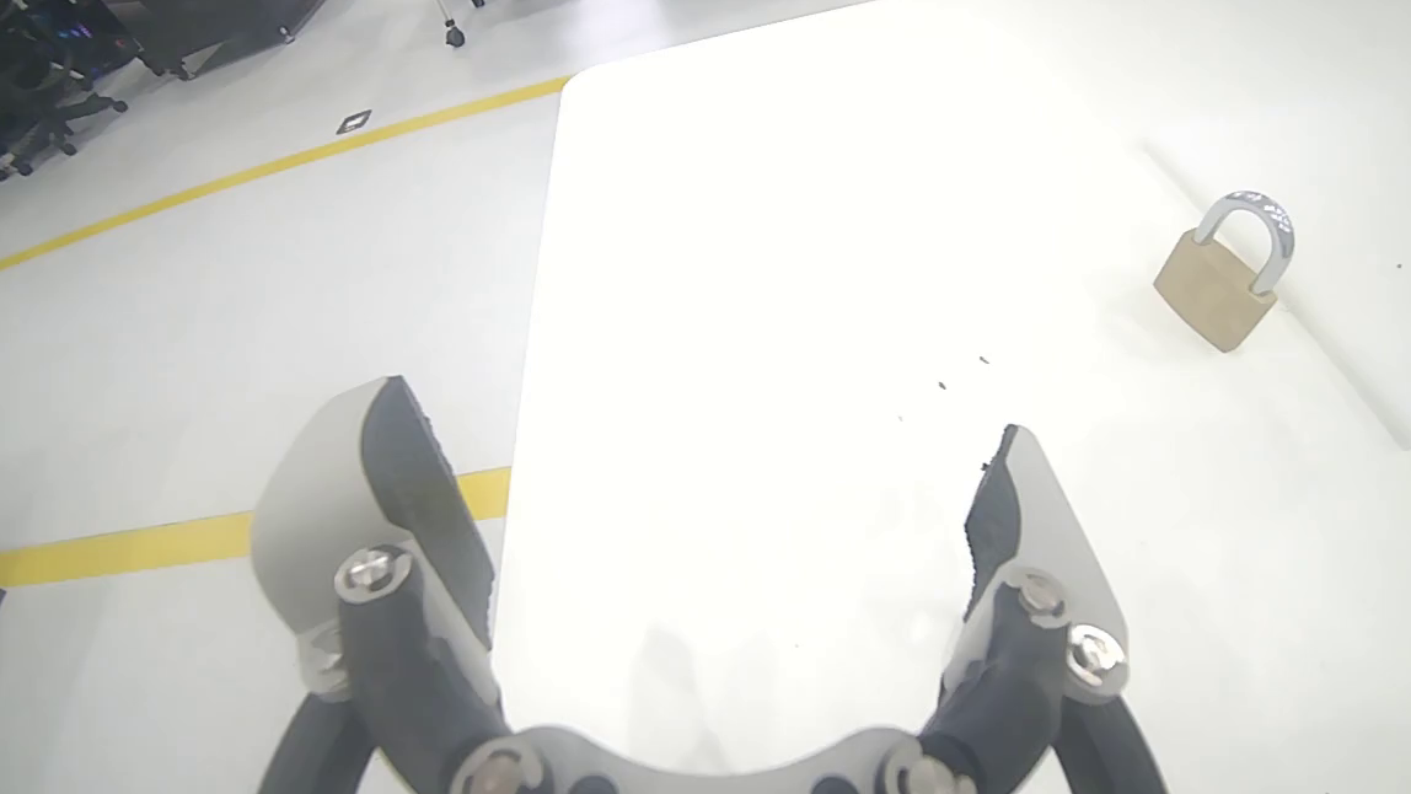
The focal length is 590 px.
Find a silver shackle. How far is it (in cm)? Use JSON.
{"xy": [1280, 224], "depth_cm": 22.3}
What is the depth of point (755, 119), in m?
0.397
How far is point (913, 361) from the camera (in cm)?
27.2
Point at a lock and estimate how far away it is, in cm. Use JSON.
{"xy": [1203, 282], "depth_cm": 24.1}
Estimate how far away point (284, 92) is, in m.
2.650
